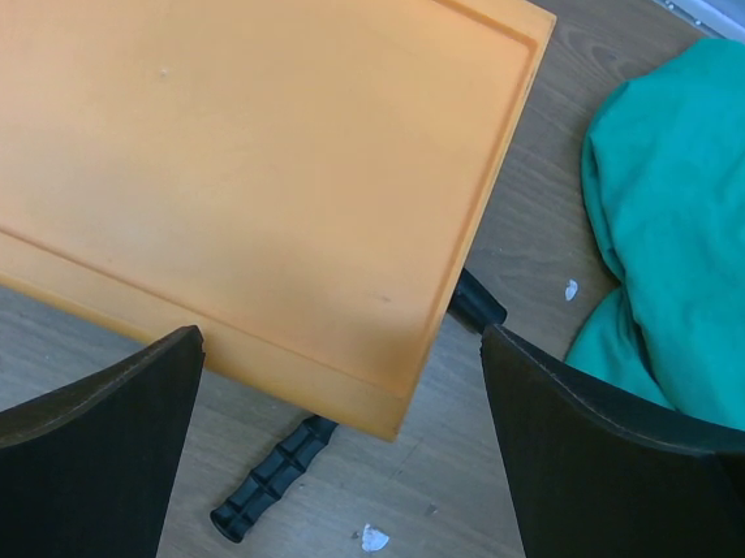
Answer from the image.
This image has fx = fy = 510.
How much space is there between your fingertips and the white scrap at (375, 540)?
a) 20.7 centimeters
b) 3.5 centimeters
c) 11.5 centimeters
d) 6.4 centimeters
a
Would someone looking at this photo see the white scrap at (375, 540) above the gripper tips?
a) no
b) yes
a
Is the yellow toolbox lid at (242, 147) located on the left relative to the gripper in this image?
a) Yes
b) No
a
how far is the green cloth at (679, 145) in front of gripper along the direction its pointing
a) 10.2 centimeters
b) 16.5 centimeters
b
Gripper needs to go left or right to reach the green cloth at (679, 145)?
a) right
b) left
a
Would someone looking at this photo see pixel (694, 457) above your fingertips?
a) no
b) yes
a
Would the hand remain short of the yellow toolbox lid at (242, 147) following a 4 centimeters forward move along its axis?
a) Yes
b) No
a
